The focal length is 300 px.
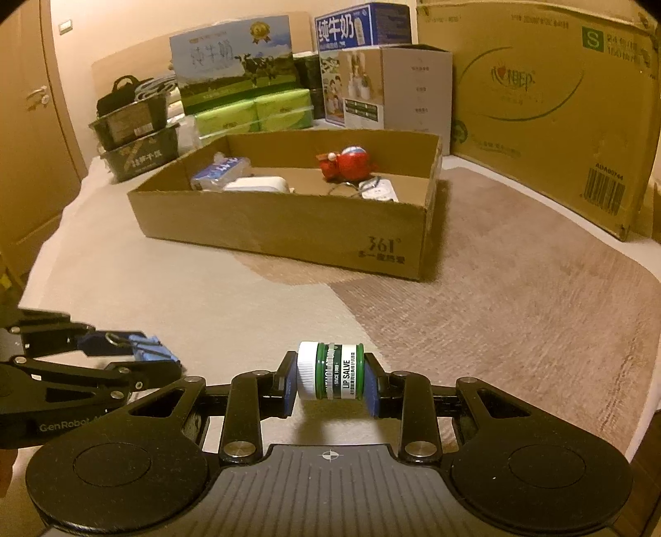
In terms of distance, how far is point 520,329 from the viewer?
7.59 inches

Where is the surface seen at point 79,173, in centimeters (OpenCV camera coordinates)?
(-145.7, -65.7, 126.7)

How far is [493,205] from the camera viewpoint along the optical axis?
0.327m

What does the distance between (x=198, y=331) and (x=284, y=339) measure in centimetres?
7.0

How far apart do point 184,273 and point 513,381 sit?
0.949ft

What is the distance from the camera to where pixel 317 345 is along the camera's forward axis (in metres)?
0.138

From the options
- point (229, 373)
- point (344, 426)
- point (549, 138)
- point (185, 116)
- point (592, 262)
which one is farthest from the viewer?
point (185, 116)

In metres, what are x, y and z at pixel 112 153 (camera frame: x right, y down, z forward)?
(-0.486, -0.296, 0.516)

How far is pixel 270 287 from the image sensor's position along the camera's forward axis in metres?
0.251

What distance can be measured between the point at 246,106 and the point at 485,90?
0.461 m

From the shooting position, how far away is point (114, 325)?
9.09 inches

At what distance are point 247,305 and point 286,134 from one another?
0.292 meters

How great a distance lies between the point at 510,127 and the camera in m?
0.340

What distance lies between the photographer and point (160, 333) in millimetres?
221

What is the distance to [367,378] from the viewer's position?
0.116 meters

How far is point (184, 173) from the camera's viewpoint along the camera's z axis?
38.1cm

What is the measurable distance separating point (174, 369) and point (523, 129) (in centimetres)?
47.6

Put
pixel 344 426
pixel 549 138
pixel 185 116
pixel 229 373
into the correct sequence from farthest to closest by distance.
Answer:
pixel 185 116
pixel 549 138
pixel 229 373
pixel 344 426

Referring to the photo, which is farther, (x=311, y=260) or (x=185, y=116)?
(x=185, y=116)

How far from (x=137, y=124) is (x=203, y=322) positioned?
22.97 inches

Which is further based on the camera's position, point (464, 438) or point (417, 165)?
point (417, 165)

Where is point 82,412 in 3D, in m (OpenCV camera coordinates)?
(-0.107, 0.055, 0.093)

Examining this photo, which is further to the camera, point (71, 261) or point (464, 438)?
point (71, 261)
